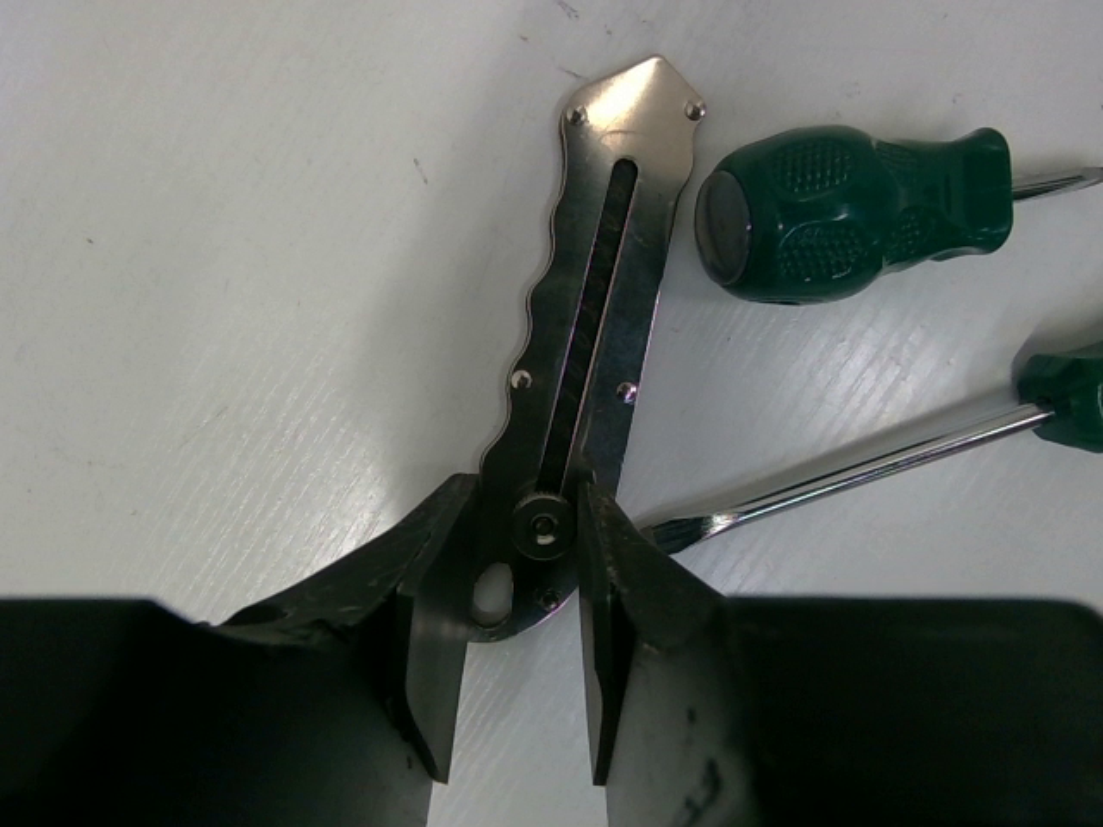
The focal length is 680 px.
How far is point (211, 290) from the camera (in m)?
0.146
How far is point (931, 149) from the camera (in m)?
0.130
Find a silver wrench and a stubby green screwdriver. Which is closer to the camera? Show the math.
Silver wrench: pixel (595, 293), depth ≈ 14.8 cm
Stubby green screwdriver: pixel (845, 211), depth ≈ 12.2 cm
Comparison: 12.2 < 14.8
Answer: stubby green screwdriver
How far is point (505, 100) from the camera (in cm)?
14.4
